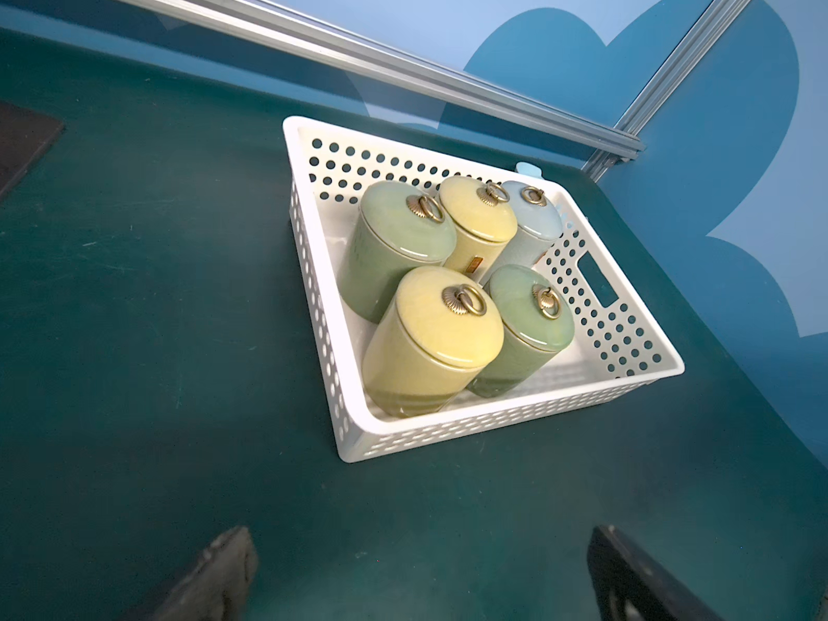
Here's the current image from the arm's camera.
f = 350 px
how far left right up down to get on the white perforated basket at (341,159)
Measure in cm. Count left and down as positive.
[7.3, -7.7]

Is the green canister at (539,328) positioned to the left or right of the gripper in this frame?
right

Please tell me the depth of the green canister at (539,328) as seen from the camera. Measure in cm.
25.1

How far forward, along the gripper's axis, is the white perforated basket from the tips of the jaws in cm?
28.3

